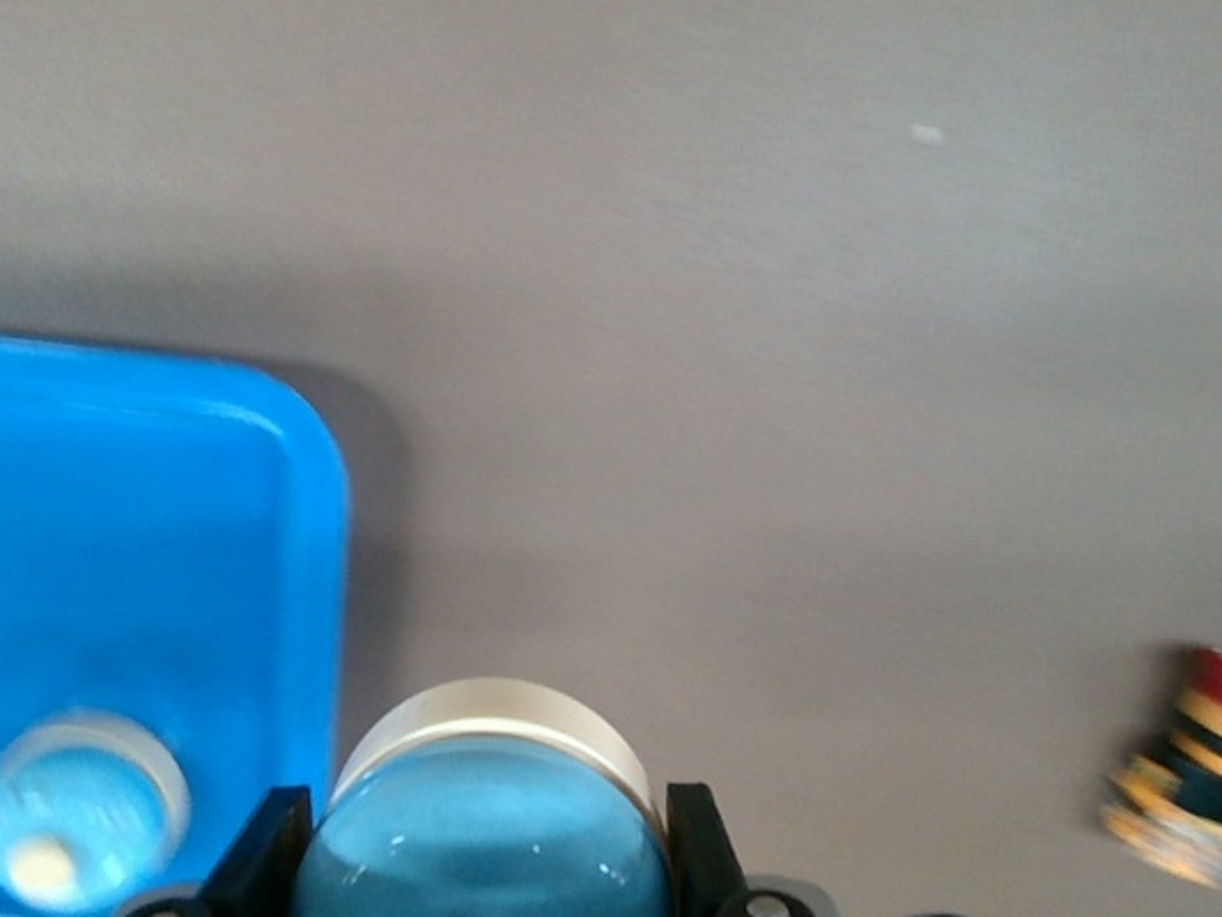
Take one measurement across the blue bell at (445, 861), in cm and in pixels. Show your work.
Actual span ≈ 5.5 cm
Edge pixels: (304, 861), (667, 861)
Span in pixels = 667 − 304 = 363 px
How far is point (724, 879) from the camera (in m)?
0.12
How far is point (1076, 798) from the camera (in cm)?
33.3
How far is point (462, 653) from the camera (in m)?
0.31
